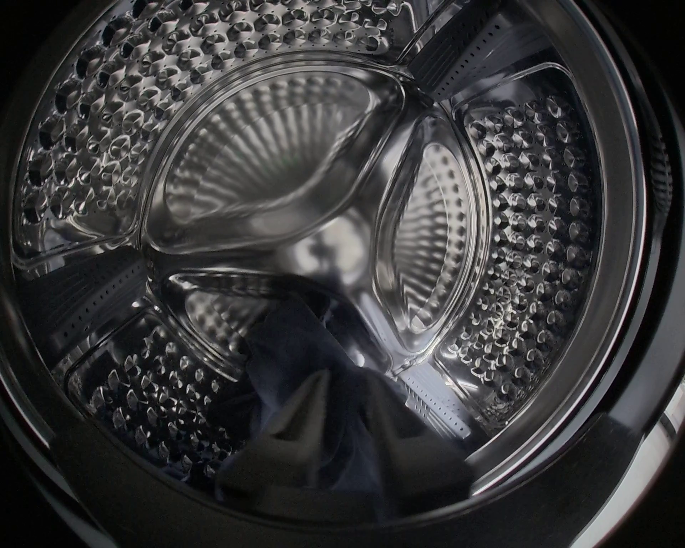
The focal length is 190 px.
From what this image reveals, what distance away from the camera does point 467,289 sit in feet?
0.833

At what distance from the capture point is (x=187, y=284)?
182 mm

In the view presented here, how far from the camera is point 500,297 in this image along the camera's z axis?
0.206 meters

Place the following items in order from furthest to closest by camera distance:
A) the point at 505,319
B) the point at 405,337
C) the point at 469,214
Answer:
the point at 405,337 → the point at 469,214 → the point at 505,319

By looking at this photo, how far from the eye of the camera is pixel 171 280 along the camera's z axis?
0.181 m

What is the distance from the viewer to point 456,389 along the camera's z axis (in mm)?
213

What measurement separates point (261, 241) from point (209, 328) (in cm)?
13.5

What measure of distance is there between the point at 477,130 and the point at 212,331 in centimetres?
40.2

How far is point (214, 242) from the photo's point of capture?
17.5 centimetres

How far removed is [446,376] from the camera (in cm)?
24.0

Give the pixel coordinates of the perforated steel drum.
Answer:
(286, 178)

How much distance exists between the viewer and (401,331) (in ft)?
0.893

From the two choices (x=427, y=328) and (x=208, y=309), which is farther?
(x=427, y=328)

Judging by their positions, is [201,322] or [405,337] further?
[405,337]

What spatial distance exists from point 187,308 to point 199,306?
0.023 meters

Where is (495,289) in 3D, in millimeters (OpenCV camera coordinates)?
(217, 24, 214)

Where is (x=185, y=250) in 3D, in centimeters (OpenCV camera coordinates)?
(-18.2, -2.6, 17.6)

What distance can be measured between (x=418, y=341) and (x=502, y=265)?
0.175 m
